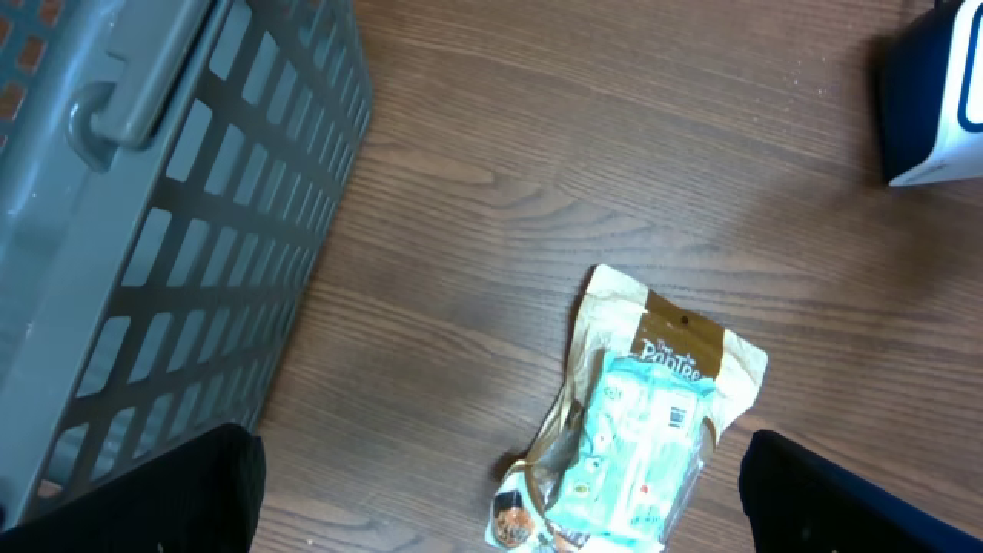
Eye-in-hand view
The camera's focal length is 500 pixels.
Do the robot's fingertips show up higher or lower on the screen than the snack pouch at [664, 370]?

Lower

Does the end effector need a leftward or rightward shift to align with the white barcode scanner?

right

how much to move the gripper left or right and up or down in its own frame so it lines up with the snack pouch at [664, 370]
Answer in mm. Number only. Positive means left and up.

-119, -139

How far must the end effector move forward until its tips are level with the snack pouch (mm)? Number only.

213

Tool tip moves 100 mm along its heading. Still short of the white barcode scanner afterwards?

Yes

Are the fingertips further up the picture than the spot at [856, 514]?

Yes

